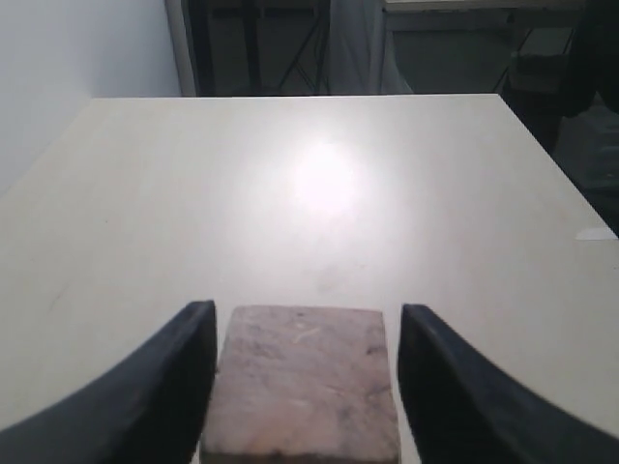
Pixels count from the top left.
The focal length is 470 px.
(1) Okay, the surface at (57, 77) versus the smallest wood cube at (306, 382): which one's closer to the camera?
Solution: smallest wood cube at (306, 382)
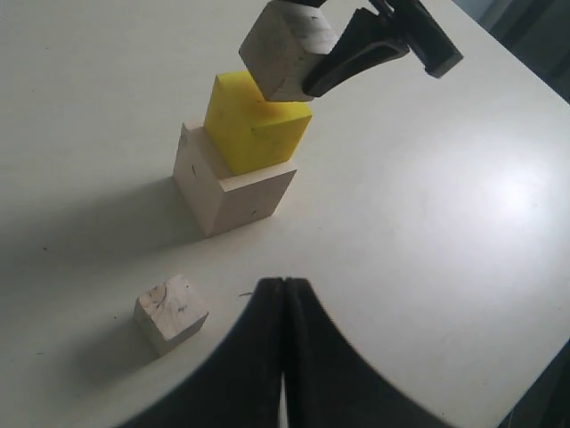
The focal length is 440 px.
(2) Okay, the surface at (96, 161) versus the surface at (45, 299): which one's closer to the camera?
Solution: surface at (45, 299)
